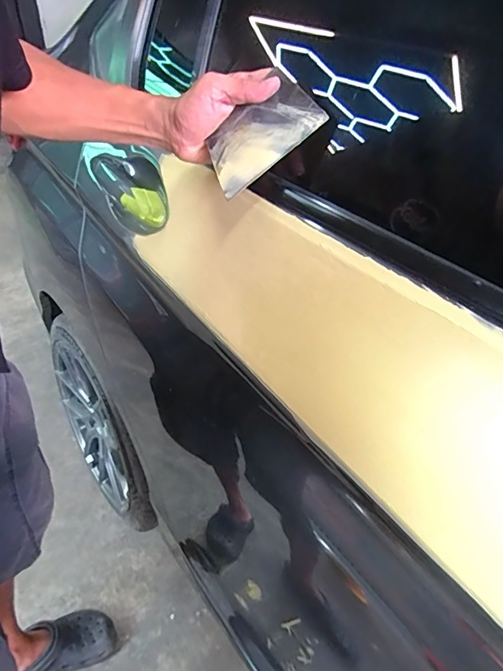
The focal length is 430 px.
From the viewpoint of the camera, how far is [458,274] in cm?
31.4

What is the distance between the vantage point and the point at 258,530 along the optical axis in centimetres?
73.8

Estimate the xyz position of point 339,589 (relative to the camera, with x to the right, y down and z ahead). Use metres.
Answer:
(0.115, 0.332, 0.561)

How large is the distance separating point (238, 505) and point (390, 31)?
1.846 meters

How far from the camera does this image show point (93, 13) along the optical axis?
2.600 ft

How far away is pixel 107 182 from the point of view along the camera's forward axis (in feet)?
2.283

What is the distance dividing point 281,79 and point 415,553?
43.8 centimetres

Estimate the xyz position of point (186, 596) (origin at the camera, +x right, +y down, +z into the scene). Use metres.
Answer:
(-0.161, 0.645, 1.064)

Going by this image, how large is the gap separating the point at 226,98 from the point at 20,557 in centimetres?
77.9

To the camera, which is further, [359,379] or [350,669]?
[350,669]

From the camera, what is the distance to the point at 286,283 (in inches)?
16.14

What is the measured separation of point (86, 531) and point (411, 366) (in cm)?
119.3

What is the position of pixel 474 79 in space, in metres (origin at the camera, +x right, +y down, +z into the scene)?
(0.675, -0.777, 1.305)

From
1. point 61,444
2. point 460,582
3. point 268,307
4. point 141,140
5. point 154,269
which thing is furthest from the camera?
point 61,444

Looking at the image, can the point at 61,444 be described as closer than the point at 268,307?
No

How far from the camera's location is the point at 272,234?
43.1 cm

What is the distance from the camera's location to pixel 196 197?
51.9cm

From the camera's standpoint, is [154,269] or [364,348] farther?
[154,269]

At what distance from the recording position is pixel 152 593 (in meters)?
1.071

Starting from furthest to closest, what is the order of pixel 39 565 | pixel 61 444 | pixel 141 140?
pixel 61 444
pixel 39 565
pixel 141 140

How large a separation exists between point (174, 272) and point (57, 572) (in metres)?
0.994

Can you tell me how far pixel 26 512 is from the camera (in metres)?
0.707

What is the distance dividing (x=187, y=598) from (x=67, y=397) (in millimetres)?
633
